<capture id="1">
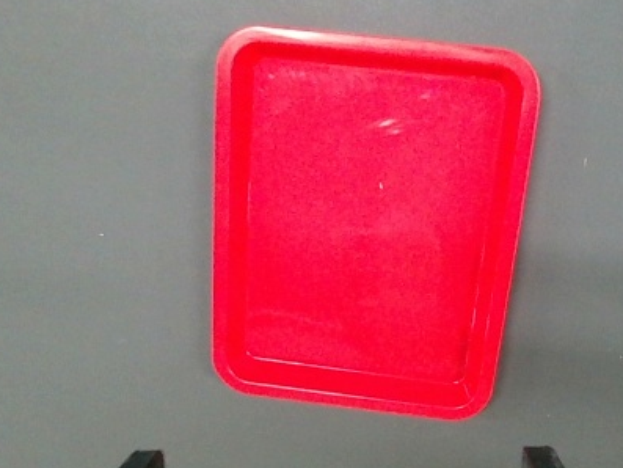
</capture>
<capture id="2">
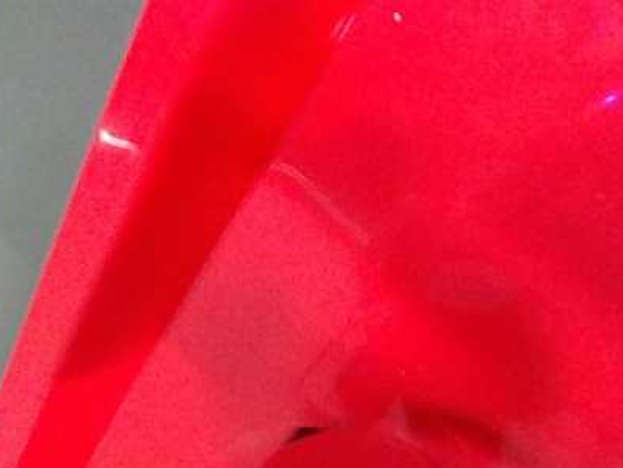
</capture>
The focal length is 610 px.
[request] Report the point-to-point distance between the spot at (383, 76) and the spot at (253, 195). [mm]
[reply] 47
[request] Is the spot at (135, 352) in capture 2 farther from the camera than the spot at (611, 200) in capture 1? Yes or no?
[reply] No.
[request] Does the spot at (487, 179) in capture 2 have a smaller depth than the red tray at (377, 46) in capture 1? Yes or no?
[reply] Yes.
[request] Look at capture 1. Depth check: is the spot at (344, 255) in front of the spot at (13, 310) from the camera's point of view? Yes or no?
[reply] Yes.
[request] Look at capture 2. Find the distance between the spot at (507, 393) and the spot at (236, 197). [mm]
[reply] 82
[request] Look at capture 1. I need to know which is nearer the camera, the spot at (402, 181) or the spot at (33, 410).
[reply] spot at (402, 181)
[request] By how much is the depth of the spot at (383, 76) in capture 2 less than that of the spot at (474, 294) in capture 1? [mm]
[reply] 419
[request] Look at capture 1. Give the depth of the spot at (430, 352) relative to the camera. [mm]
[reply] 570
